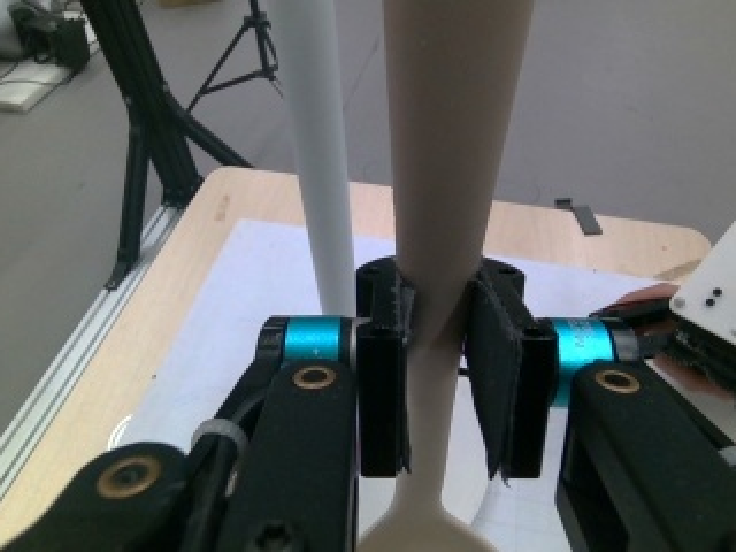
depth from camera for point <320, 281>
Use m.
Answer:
0.222 metres
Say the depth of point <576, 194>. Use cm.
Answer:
149.1 centimetres
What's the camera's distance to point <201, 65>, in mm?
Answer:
1925 millimetres
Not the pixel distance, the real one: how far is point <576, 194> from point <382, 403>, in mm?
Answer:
1569 millimetres
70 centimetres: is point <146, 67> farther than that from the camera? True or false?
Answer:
True
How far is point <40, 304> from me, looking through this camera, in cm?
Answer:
125.3 centimetres
